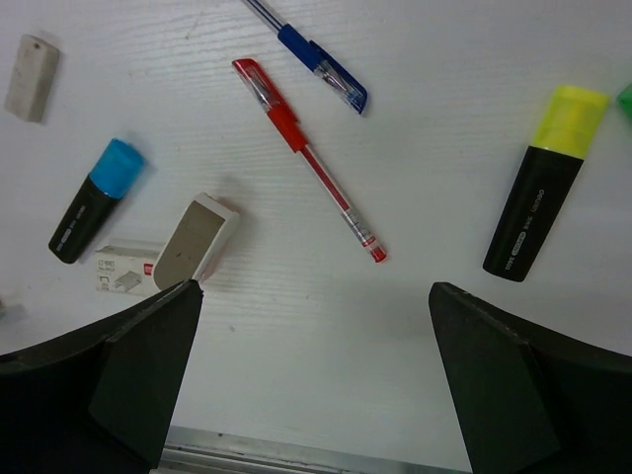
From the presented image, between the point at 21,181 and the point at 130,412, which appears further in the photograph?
the point at 21,181

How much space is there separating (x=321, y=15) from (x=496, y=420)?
214 mm

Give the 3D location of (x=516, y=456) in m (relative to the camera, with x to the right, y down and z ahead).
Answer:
(0.045, 0.049, 0.084)

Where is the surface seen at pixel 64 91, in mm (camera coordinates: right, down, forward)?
(-171, -99, 265)

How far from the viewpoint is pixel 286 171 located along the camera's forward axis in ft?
0.798

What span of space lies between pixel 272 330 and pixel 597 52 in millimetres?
246

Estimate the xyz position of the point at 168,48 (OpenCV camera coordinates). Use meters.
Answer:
(-0.091, -0.117, 0.242)

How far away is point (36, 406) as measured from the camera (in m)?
0.064

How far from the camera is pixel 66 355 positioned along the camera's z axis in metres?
0.077

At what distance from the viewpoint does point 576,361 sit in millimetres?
70

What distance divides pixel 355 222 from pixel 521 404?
16.2cm

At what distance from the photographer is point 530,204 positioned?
0.669 feet

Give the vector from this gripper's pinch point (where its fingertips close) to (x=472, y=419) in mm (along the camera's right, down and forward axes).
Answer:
(45, 31, -40)

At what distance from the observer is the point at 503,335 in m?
0.090

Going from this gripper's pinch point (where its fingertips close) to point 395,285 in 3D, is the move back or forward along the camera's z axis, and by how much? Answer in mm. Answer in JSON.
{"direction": "forward", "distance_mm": 96}

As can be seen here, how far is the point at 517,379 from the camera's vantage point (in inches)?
3.30

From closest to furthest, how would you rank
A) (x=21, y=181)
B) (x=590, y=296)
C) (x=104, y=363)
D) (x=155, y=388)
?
1. (x=104, y=363)
2. (x=155, y=388)
3. (x=590, y=296)
4. (x=21, y=181)

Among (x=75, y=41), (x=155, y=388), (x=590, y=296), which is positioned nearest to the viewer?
(x=155, y=388)

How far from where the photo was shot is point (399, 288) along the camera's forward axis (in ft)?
0.802

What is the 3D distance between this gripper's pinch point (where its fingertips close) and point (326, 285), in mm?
107

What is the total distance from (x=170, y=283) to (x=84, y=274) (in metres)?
0.109

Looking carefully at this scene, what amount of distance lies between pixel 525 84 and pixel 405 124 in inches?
2.55

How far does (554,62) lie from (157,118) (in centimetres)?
23.4

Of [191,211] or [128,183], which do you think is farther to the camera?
[128,183]

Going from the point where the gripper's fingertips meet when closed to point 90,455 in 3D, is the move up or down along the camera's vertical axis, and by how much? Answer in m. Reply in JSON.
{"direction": "down", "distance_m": 0.025}

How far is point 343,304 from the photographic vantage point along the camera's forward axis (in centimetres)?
25.6
